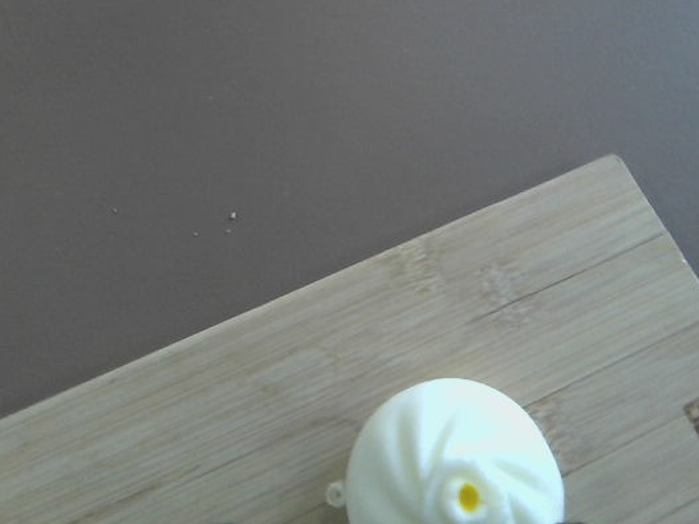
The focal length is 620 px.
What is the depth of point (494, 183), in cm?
23.6
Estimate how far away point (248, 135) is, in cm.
24.4
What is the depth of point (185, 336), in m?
0.218
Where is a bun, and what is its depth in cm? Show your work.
Pixel: (456, 460)
Opposite edges: (352, 451), (551, 451)
Apparent size = 551 − 352 = 199 px
Physical size ≈ 5.5 cm
Depth = focal length × physical size / apparent size = 620 × 5.5 / 199 = 17.1 cm
